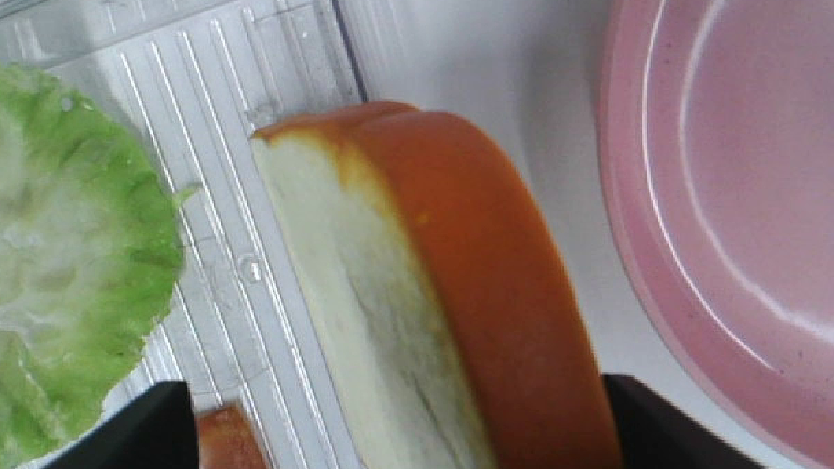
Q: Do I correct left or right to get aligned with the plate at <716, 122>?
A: right
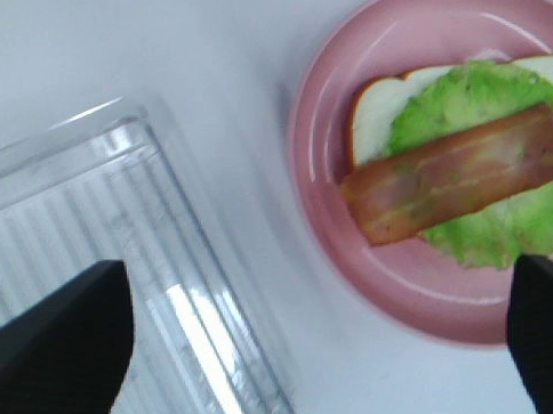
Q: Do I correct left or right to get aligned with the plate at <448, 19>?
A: right
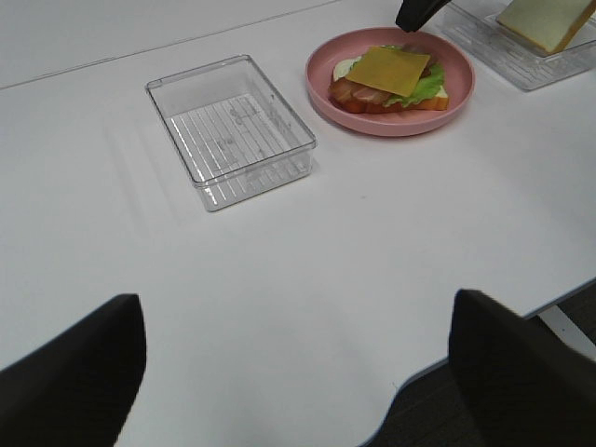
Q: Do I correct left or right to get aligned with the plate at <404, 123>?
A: right
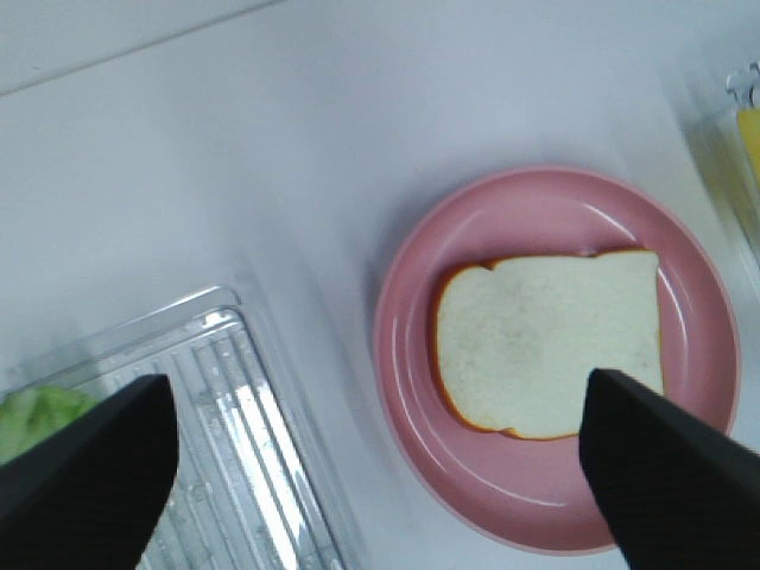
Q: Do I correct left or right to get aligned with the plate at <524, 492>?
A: right
